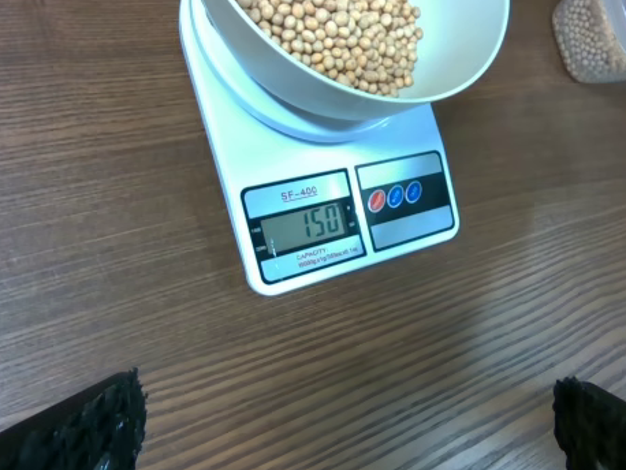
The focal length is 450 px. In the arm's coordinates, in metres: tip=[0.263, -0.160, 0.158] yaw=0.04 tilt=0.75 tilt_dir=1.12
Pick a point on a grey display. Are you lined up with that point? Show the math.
Grey display: pixel (312, 226)
Going straight down, the gripper lands at: (237, 354)
Offset right in the image ≈ 0.036 m
Offset up in the image ≈ 0.074 m
Image right, in the arm's axes = (cos(yaw), sin(yaw)) = (cos(0.04), sin(0.04)) = (0.999, 0.040)
Image up, in the arm's axes = (-sin(yaw), cos(yaw)) = (-0.040, 0.999)
Move = offset right × image right + offset up × image up = 0.036 × (0.999, 0.040) + 0.074 × (-0.040, 0.999) = (0.033, 0.075) m
New position = tip + move = (0.263, -0.160) + (0.033, 0.075) = (0.296, -0.085) m
Distance to move = √(0.033² + 0.075²) = 0.082 m
Lined up (within 0.02 m)? 0.082 ≥ 0.02, so no
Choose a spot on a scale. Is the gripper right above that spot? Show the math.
Scale: pixel (339, 187)
Going straight down, the gripper lands at: (237, 354)
Offset right in the image ≈ 0.052 m
Offset up in the image ≈ 0.099 m
Image right, in the arm's axes = (cos(yaw), sin(yaw)) = (cos(0.04), sin(0.04)) = (0.999, 0.040)
Image up, in the arm's axes = (-sin(yaw), cos(yaw)) = (-0.040, 0.999)
Move = offset right × image right + offset up × image up = 0.052 × (0.999, 0.040) + 0.099 × (-0.040, 0.999) = (0.048, 0.101) m
New position = tip + move = (0.263, -0.160) + (0.048, 0.101) = (0.311, -0.059) m
Distance to move = √(0.048² + 0.101²) = 0.112 m
Lined up (within 0.02 m)? 0.112 ≥ 0.02, so no
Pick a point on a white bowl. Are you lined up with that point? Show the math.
White bowl: pixel (464, 21)
Going straight down, the gripper lands at: (237, 354)
Offset right in the image ≈ 0.106 m
Offset up in the image ≈ 0.192 m
Image right, in the arm's axes = (cos(yaw), sin(yaw)) = (cos(0.04), sin(0.04)) = (0.999, 0.040)
Image up, in the arm's axes = (-sin(yaw), cos(yaw)) = (-0.040, 0.999)
Move = offset right × image right + offset up × image up = 0.106 × (0.999, 0.040) + 0.192 × (-0.040, 0.999) = (0.098, 0.196) m
New position = tip + move = (0.263, -0.160) + (0.098, 0.196) = (0.361, 0.036) m
Distance to move = √(0.098² + 0.196²) = 0.219 m
Lined up (within 0.02 m)? 0.219 ≥ 0.02, so no
